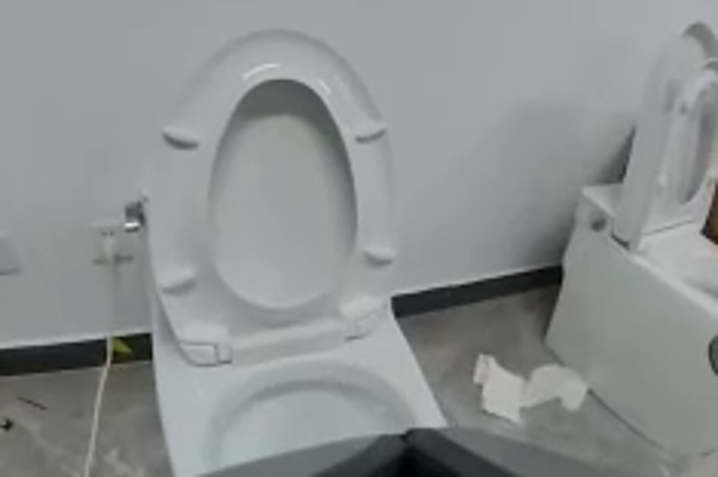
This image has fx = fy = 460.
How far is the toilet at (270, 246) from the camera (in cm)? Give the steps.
Real span ≈ 34.2 cm
Opposite edges: (150, 270), (393, 223)
Span in pixels = √((393 - 150)² + (270 - 223)²) = 248 px
Distance from the camera = focal length × real span / span in pixels = 460 × 34.2 / 248 = 63.4 cm
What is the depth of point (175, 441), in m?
0.495
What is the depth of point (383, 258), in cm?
68.2
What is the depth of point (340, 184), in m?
0.654
